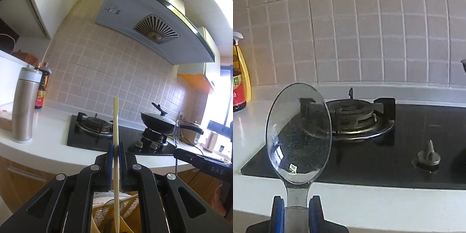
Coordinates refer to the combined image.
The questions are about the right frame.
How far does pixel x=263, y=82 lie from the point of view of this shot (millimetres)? about 870 millimetres
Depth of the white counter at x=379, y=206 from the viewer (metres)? about 0.307 metres
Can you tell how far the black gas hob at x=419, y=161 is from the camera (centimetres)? about 40.1 centimetres
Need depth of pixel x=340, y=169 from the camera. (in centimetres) about 39.5 centimetres
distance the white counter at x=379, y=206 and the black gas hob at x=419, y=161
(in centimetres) about 12.9 centimetres
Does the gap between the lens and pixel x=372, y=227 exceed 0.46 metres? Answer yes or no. no
